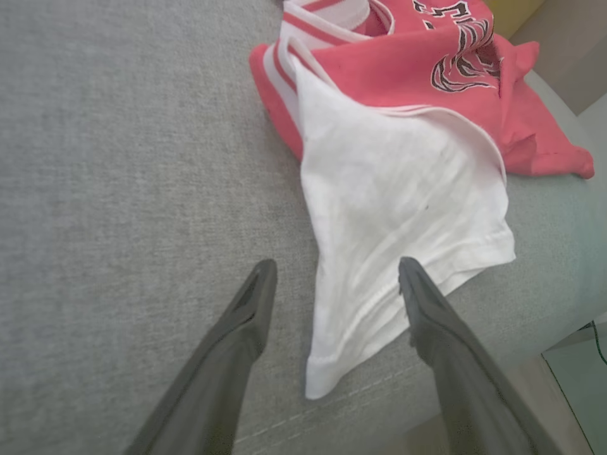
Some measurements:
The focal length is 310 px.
### Depth estimate for the surface at [116, 26], please. Give it in millimetres.
124 mm.

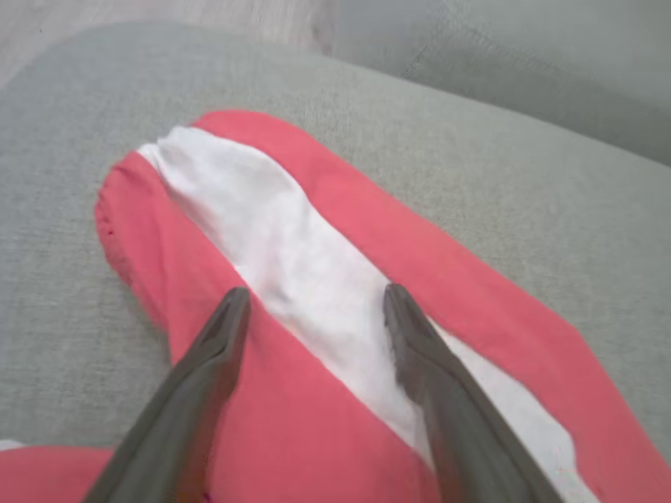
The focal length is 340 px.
### Depth estimate for the surface at [381, 130], please. Give it in millimetres.
185 mm.

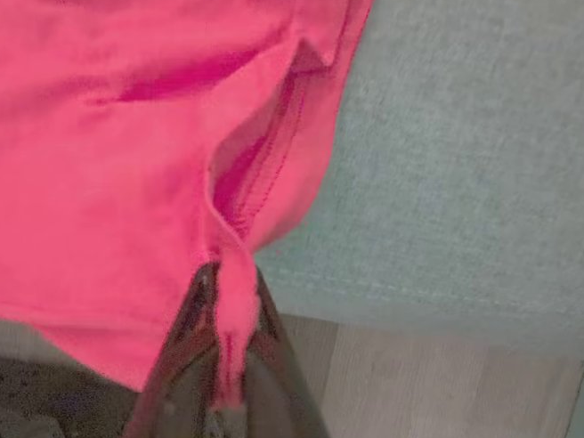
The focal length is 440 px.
### Depth estimate for the surface at [560, 140], please. Give it in millimetres.
158 mm.

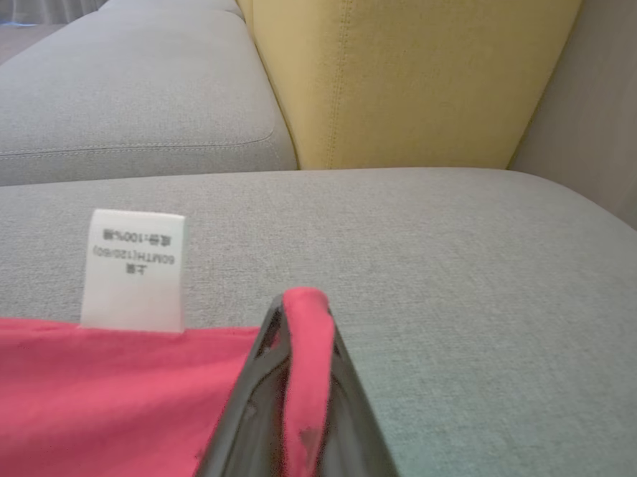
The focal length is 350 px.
### Depth estimate for the surface at [44, 13], please. Give it in millimetres.
2525 mm.

